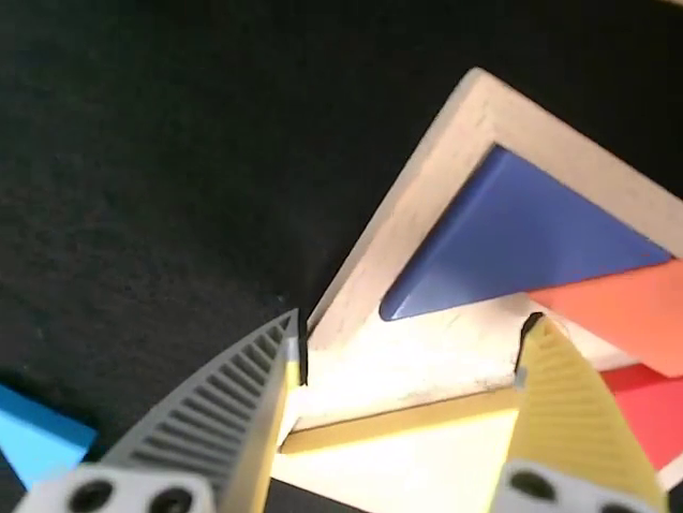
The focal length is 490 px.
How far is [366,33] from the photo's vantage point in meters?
0.09

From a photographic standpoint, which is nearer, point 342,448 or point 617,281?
point 617,281

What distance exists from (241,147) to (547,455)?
81mm

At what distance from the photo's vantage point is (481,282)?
0.11m

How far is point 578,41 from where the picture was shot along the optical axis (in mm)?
96

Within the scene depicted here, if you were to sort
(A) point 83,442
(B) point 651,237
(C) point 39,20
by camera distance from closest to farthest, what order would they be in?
1. (C) point 39,20
2. (B) point 651,237
3. (A) point 83,442

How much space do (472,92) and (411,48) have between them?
0.01m

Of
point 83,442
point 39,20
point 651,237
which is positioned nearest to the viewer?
point 39,20

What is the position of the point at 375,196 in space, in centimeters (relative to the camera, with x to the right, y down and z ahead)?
(0.8, -1.3, 10.9)

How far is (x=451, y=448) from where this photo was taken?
145 millimetres

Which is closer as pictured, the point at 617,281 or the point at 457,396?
the point at 617,281

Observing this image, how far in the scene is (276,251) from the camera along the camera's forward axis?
0.371 feet

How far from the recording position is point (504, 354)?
0.436 feet

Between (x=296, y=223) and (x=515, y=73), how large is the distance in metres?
0.06

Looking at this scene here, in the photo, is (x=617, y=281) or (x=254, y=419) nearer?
(x=254, y=419)

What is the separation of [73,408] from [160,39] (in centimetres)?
10.3

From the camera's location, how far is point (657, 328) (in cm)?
12.2

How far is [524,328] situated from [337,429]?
6.1cm

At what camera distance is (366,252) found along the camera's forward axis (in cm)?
11.2

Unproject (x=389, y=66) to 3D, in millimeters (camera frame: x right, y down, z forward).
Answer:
(9, -37, 96)

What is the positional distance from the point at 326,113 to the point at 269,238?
0.03m

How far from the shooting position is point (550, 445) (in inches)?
3.41

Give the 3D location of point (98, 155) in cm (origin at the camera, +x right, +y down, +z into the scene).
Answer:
(-5.1, -2.1, 10.1)
